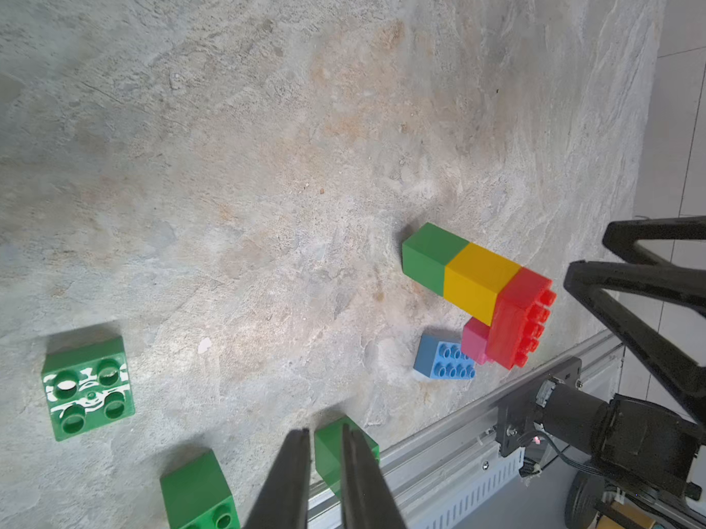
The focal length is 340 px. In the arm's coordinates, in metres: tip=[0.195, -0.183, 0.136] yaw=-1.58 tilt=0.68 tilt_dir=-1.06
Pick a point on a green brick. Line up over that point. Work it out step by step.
Green brick: at (83, 376)
Spot straight below the gripper: (202, 314)
Offset right in the picture ~ -0.057 m
Offset up in the picture ~ -0.012 m
Picture right, in the arm's axes = (cos(yaw), sin(yaw)) = (cos(-1.58), sin(-1.58)) = (-0.009, -1.000)
Picture up, in the arm's axes = (-sin(yaw), cos(yaw)) = (1.000, -0.009)
Move = offset right * picture right + offset up * picture up = -0.057 * (-0.009, -1.000) + (-0.012) * (1.000, -0.009) = (-0.011, 0.057) m
Target = tip + move = (0.195, -0.183) + (-0.011, 0.057) = (0.184, -0.126) m
Length of the move = sqrt((-0.011)**2 + 0.057**2) = 0.058 m
Already lined up (within 0.02 m)? 0.058 >= 0.02, so no
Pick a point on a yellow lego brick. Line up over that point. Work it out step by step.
Yellow lego brick: at (479, 271)
Spot straight below the gripper: (202, 314)
Offset right in the picture ~ 0.170 m
Offset up in the picture ~ 0.013 m
Picture right, in the arm's axes = (cos(yaw), sin(yaw)) = (cos(-1.58), sin(-1.58)) = (-0.009, -1.000)
Picture up, in the arm's axes = (-sin(yaw), cos(yaw)) = (1.000, -0.009)
Move = offset right * picture right + offset up * picture up = 0.170 * (-0.009, -1.000) + 0.013 * (1.000, -0.009) = (0.011, -0.170) m
Target = tip + move = (0.195, -0.183) + (0.011, -0.170) = (0.206, -0.353) m
Length of the move = sqrt(0.011**2 + (-0.170)**2) = 0.170 m
Already lined up (within 0.02 m)? 0.170 >= 0.02, so no
